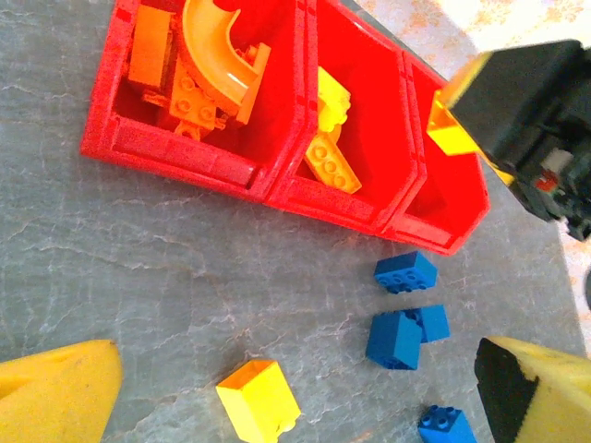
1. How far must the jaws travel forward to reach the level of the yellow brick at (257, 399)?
~8.0 centimeters
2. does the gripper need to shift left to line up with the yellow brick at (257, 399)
yes
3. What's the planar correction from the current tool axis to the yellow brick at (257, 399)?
left: 2.3 centimeters / down: 11.9 centimeters
